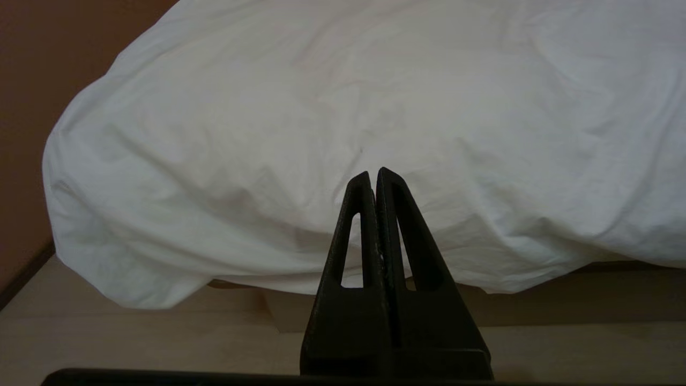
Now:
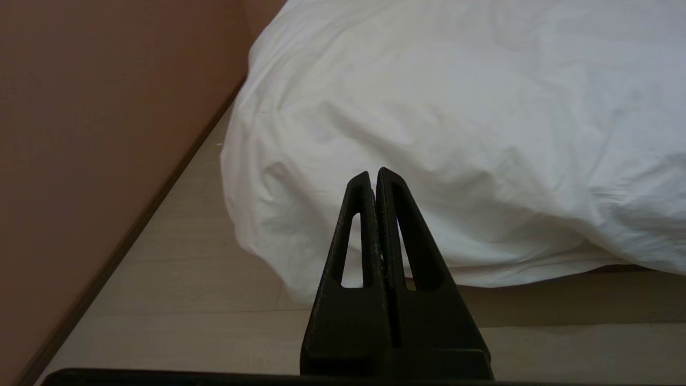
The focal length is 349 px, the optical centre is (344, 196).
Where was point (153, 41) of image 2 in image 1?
[89, 50]
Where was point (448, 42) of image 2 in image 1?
[251, 63]
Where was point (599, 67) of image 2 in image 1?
[369, 88]
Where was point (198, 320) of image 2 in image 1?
[102, 323]
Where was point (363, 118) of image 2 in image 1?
[143, 139]
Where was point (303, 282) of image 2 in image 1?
[120, 289]
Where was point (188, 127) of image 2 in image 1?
hidden
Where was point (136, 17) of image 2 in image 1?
[68, 27]
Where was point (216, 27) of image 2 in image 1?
hidden
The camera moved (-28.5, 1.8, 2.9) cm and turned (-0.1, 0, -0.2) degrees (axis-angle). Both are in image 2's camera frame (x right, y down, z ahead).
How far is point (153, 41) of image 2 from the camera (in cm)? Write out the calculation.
In image 1: (89, 50)
Lens distortion: small
Corrected for the turn = (89, 50) rotated by (0.1, 0, 0.2) degrees = (89, 48)
Disparity in x = 89 - 153 = -64 px
Pixels from centre = 89 - 344 = -255 px
Depth = (focal length * move right - pixels from centre * move ahead) / disparity = (349 * (-28.5) - (-255) * 2.9) / (-64) = (-9946.5 - (-739.5)) / (-64) = -9207 / (-64) = 143.9 cm
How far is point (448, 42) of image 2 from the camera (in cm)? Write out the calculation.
In image 1: (251, 63)
Lens distortion: small
Corrected for the turn = (251, 63) rotated by (0.1, 0, 0.2) degrees = (251, 62)
Disparity in x = 251 - 448 = -197 px
Pixels from centre = 251 - 344 = -93 px
Depth = (focal length * move right - pixels from centre * move ahead) / disparity = (349 * (-28.5) - (-93) * 2.9) / (-197) = (-9946.5 - (-269.7)) / (-197) = -9676.8 / (-197) = 49.1 cm
